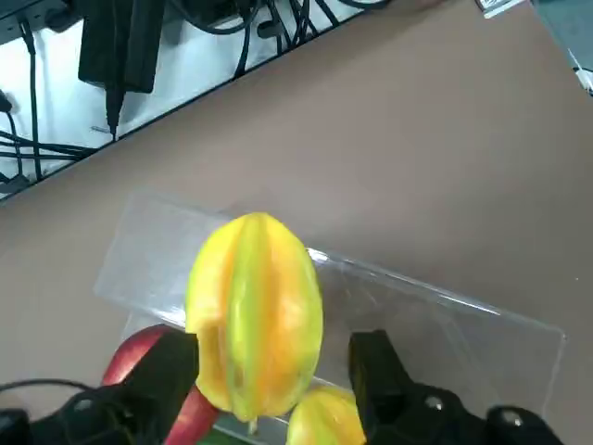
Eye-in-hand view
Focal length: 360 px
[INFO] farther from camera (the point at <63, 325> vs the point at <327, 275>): The point at <63, 325>
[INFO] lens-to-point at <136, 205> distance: 236 millimeters
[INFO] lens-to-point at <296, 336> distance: 171 millimeters
